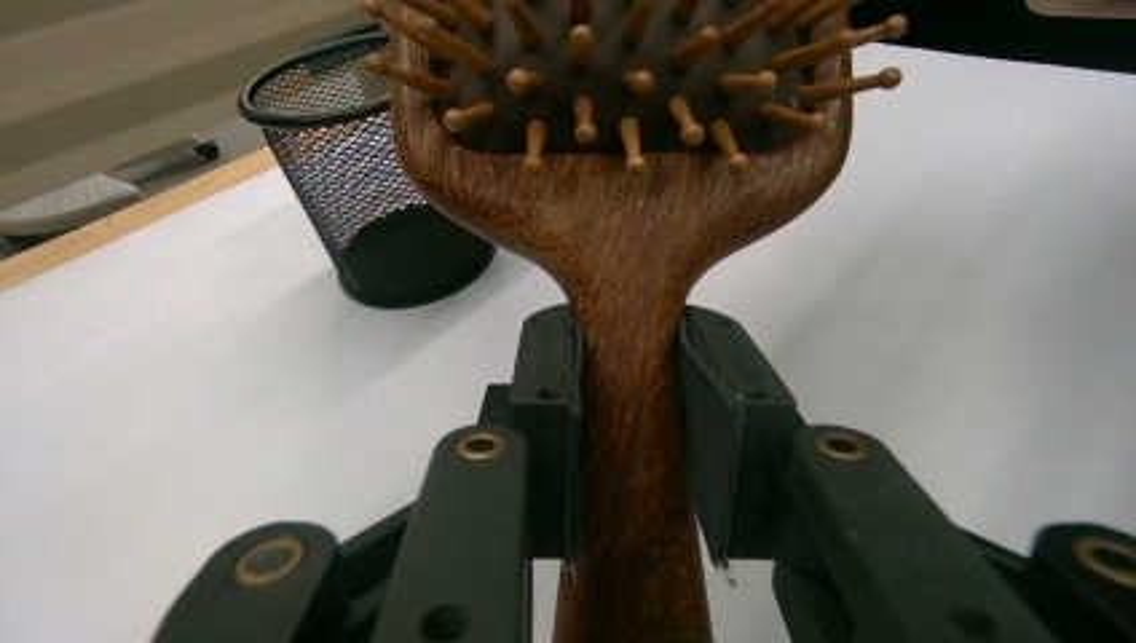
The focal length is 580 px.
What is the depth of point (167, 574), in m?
0.19
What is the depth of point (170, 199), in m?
0.43
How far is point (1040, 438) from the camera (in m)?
0.19
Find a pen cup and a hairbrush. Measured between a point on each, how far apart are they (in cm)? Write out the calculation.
Pen cup: at (408, 258), depth ≈ 26.1 cm
Hairbrush: at (625, 127), depth ≈ 8.0 cm
Difference across the image ≈ 7.9 cm
Depth difference = 26.1 − 8.0 = 18.1 cm
Distance = √(difference across the image² + depth difference²) = √(7.9² + 18.1²) = 19.7 cm
